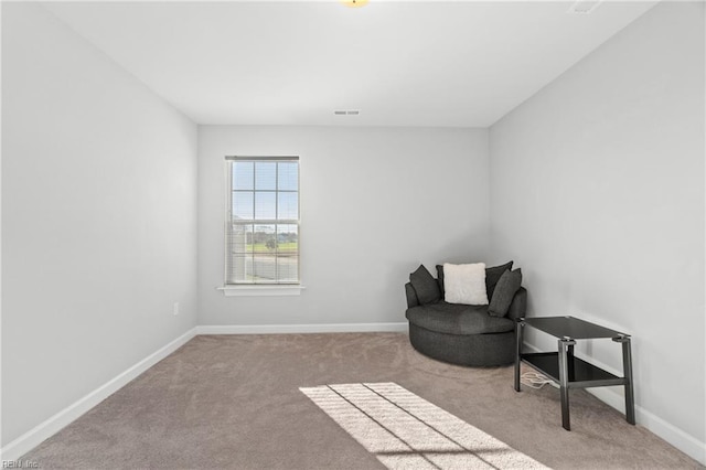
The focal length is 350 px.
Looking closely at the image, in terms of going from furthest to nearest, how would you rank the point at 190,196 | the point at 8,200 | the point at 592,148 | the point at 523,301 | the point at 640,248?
the point at 190,196, the point at 523,301, the point at 592,148, the point at 640,248, the point at 8,200

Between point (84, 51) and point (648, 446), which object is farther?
point (84, 51)

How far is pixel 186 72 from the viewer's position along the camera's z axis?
2.95m

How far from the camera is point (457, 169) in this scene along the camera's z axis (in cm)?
452

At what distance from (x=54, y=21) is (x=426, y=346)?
3771 millimetres

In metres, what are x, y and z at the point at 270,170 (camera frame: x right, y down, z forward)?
(-1.04, -0.81, 4.46)

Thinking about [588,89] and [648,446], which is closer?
[648,446]

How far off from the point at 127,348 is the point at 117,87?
6.92 ft

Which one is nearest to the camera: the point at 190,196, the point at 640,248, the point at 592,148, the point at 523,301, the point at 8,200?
the point at 8,200

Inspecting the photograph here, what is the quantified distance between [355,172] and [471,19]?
2.40 m

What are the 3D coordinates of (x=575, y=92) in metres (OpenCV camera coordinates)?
(1.79, -1.15, 2.84)

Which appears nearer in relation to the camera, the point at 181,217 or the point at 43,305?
the point at 43,305

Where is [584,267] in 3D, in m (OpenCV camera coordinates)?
(1.81, 0.25, 2.76)

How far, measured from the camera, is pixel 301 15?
220 cm

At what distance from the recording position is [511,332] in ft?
10.8

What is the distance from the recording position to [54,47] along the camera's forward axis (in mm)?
2197

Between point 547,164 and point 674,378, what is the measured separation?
190 cm

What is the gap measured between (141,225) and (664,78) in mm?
3964

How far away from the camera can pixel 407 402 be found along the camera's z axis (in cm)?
256

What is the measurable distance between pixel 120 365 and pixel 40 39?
7.67 feet

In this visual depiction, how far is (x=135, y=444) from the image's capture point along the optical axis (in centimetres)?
206

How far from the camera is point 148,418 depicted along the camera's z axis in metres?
2.34

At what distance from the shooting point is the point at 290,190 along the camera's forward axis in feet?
14.6
